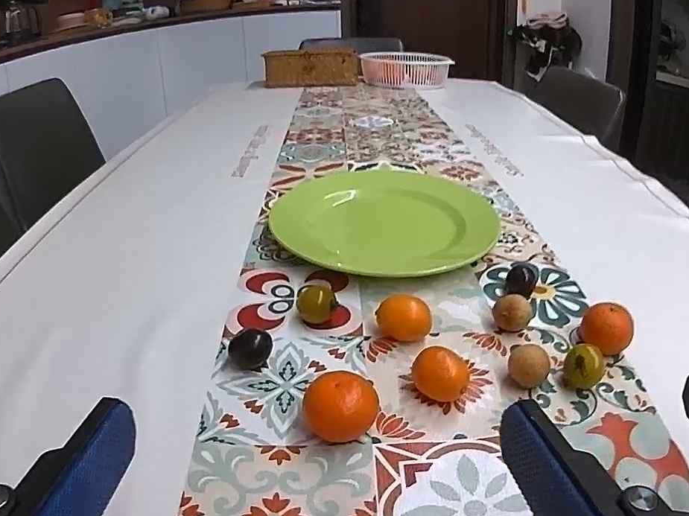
Would the big tangerine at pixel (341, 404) be too wide to fit between fingers spread 80 mm apart? No
with the green plate at pixel (386, 223) as reference, is the white basket at pixel (382, 68) up or down in the image Up
In comparison to the white basket at pixel (382, 68), how is the big tangerine placed relative to the camera: farther or closer? Closer
Down or up: in the picture, where is the wicker box at pixel (287, 68) compared with the green plate at pixel (386, 223)? Up
With respect to the white basket at pixel (382, 68), does the big tangerine appear down or up in the frame? Down
The green plate at pixel (386, 223) is the target. Does the big tangerine need to go farther from the camera or closer to it to reach it? Answer with one word. Farther
Does sliding the big tangerine across to the wicker box at pixel (287, 68) bring it closer to the camera or take it farther from the camera? Farther
